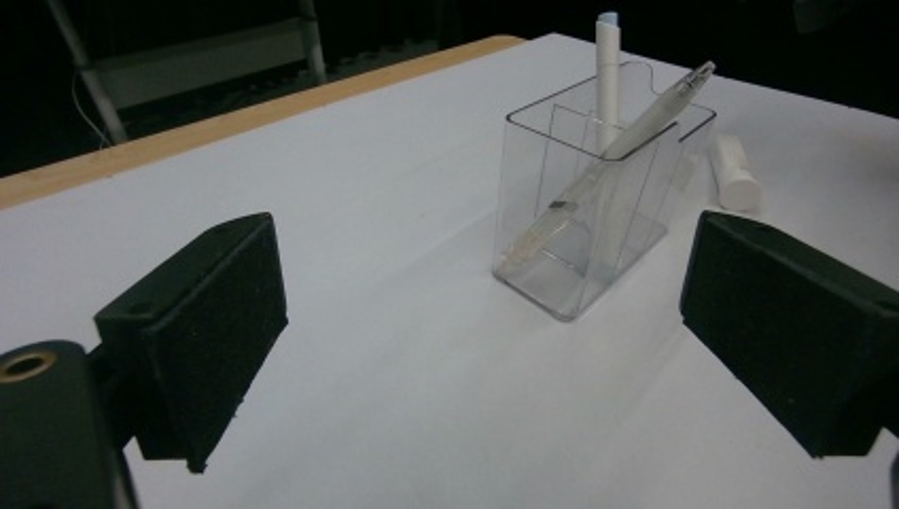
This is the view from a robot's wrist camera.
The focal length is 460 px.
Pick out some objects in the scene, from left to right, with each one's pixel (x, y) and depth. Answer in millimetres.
- clear plastic pen holder: [573, 219]; 219 mm
- white marker: [607, 26]; 250 mm
- clear pen: [677, 96]; 198 mm
- white cylinder: [738, 191]; 332 mm

